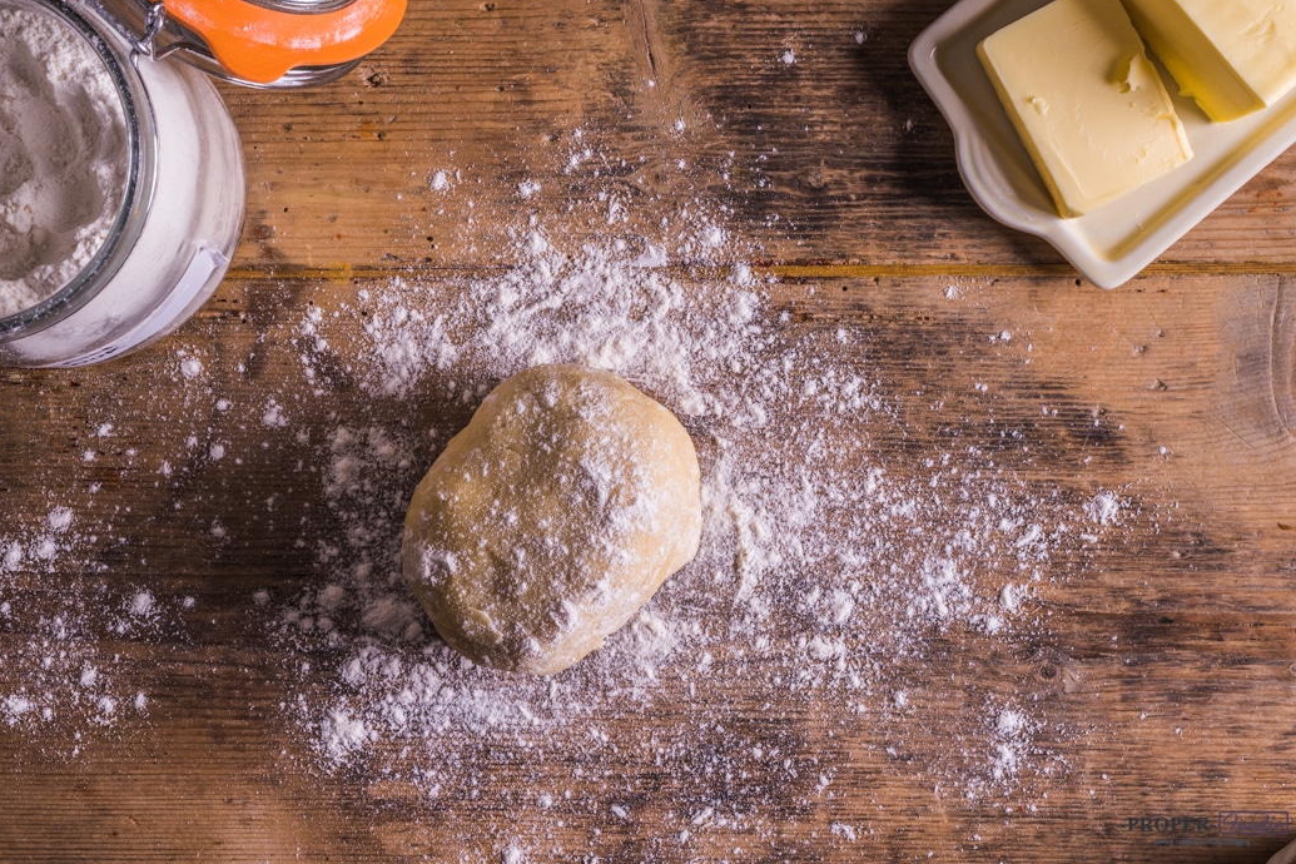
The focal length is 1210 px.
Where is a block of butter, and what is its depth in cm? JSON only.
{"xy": [1086, 100], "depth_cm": 39.7}
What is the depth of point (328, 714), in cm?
41.8
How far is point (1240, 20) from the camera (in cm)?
38.5
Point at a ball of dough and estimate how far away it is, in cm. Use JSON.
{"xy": [551, 519], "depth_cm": 37.2}
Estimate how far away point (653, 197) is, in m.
0.42
